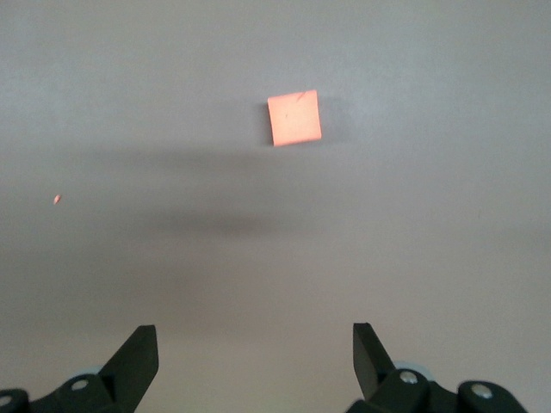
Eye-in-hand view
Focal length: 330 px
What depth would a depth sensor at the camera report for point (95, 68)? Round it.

Approx. 18 inches.

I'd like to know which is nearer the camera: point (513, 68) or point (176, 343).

Point (513, 68).

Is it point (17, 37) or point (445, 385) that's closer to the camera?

Point (17, 37).

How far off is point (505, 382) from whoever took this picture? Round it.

Approx. 22 inches.

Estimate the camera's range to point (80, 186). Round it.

Approx. 20 inches.

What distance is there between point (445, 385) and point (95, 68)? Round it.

Approx. 30 inches.

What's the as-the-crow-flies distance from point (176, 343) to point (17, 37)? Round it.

Approx. 20 inches.

